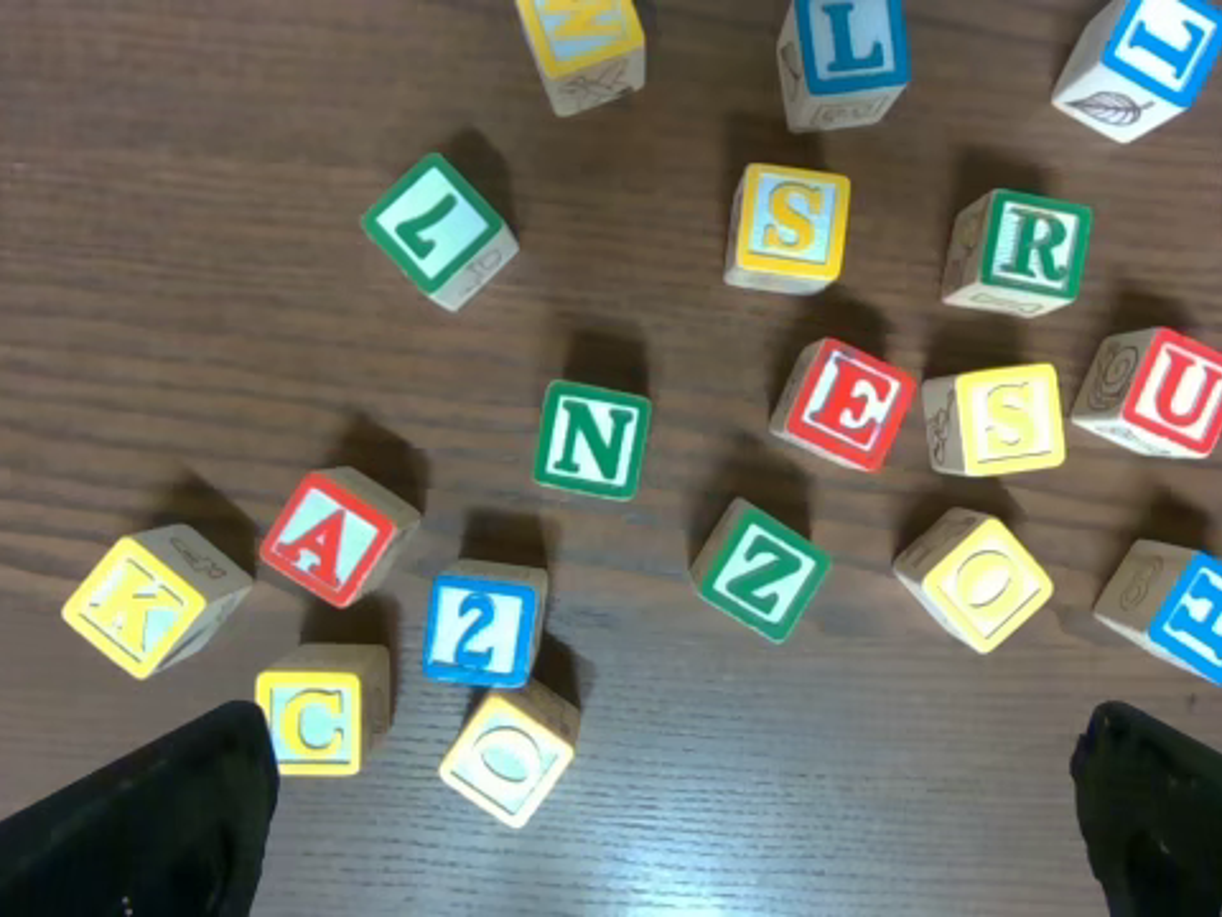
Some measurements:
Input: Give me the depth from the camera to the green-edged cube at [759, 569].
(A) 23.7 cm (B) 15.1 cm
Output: A
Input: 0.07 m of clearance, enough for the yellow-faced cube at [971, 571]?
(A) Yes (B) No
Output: A
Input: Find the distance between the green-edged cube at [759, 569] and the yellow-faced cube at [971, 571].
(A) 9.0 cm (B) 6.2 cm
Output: B
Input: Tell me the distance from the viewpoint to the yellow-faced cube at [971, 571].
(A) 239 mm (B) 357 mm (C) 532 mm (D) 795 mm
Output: A
